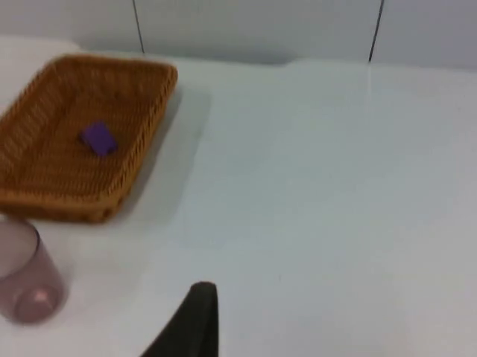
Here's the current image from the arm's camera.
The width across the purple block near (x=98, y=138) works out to 3.5 cm.
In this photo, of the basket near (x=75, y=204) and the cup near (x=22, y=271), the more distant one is the basket.
